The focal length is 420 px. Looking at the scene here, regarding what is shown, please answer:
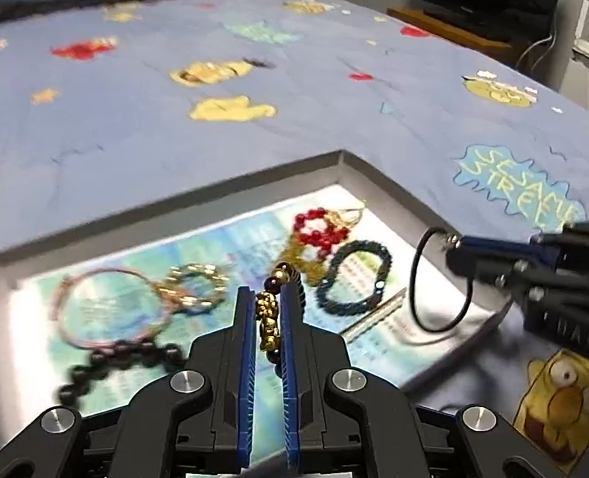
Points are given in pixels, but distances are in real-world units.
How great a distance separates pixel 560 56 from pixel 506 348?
141.8 centimetres

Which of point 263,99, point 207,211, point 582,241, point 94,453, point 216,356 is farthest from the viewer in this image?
point 263,99

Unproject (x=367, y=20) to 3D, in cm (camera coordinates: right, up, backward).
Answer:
(18.1, 51.5, -89.2)

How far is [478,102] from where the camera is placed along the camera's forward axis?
56.7 cm

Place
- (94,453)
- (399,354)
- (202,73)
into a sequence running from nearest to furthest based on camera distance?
(94,453) < (399,354) < (202,73)

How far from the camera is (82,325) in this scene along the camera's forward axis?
0.776ft

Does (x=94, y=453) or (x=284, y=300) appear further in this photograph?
(x=284, y=300)

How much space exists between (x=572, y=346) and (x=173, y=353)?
0.643 ft

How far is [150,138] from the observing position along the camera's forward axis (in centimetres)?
41.0

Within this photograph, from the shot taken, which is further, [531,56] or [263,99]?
[531,56]

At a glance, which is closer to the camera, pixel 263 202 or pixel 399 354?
pixel 399 354

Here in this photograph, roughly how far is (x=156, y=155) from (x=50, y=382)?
246mm

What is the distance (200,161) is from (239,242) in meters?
0.118

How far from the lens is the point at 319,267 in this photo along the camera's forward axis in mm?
292

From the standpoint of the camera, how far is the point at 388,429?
0.219ft

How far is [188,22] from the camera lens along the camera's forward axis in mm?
781

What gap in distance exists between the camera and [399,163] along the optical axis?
407mm

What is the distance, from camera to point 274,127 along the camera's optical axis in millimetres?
444

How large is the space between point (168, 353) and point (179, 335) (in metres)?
0.023

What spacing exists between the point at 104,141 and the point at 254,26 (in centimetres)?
50.0

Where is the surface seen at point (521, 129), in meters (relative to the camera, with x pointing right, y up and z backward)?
(0.316, 0.142, -0.506)

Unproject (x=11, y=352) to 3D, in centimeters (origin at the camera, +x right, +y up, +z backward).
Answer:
(-17.2, -7.5, -21.0)

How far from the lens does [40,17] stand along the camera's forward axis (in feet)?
2.657
